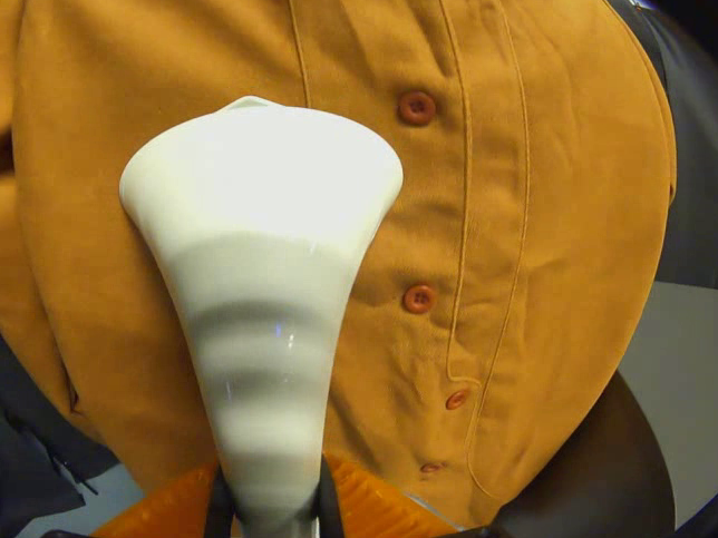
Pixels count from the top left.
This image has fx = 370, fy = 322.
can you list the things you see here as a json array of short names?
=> ["glossy white flared object", "brown-orange buttoned garment", "reddish buttons", "orange gripper fingers", "dark brown rounded surface"]
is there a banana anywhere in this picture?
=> no, there's no banana in view.
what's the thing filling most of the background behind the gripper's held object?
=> it's a piece of clothing with a row of buttons, like a jacket or shirt.
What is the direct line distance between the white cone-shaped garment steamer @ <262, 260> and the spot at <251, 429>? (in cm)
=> approximately 6.3 centimeters
